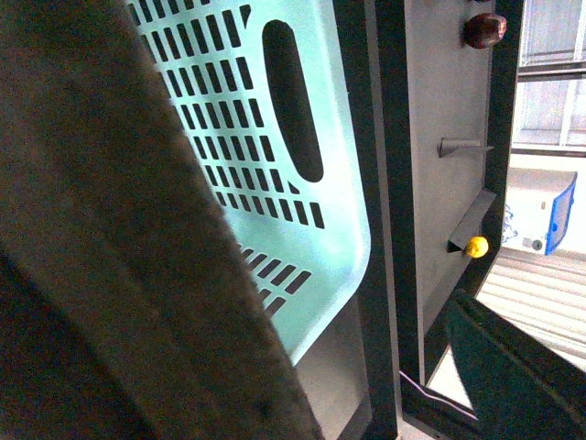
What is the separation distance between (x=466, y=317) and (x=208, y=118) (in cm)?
26.0

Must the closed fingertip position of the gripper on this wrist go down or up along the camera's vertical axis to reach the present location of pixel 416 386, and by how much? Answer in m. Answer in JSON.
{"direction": "down", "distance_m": 0.362}

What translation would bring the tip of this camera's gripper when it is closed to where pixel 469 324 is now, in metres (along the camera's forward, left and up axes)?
(-0.016, -0.031, -0.005)

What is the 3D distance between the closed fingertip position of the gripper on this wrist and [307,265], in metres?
0.19

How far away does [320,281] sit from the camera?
0.925 feet

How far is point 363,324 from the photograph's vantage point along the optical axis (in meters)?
0.73

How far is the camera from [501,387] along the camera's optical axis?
0.250ft

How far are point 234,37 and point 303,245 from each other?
0.528 ft

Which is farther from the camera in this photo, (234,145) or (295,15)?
(234,145)

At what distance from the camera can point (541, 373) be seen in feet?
0.22

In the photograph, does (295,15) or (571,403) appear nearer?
(571,403)

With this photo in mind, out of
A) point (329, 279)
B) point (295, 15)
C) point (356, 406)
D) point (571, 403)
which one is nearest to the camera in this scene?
point (571, 403)

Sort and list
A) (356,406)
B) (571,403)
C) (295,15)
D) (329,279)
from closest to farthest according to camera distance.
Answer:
(571,403)
(295,15)
(329,279)
(356,406)

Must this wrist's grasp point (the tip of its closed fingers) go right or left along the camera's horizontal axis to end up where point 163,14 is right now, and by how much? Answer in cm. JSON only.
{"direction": "left", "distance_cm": 10.4}

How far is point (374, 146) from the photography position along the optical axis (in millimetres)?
534

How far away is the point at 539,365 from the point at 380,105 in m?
0.50

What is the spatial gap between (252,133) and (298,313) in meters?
0.14

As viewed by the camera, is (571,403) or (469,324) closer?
(571,403)

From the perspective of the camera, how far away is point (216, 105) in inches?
11.18

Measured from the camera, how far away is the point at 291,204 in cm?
29.3

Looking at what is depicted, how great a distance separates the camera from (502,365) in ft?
0.25

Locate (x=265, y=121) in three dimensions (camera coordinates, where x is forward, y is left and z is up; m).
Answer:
(0.267, 0.020, 0.075)

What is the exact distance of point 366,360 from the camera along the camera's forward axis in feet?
2.57

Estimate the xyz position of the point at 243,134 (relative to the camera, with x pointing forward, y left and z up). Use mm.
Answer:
(284, 39, 70)

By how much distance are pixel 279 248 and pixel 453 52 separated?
0.78m

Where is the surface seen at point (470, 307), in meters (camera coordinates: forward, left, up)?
(0.087, -0.042, -0.020)

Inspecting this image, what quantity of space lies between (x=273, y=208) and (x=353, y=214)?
75 mm
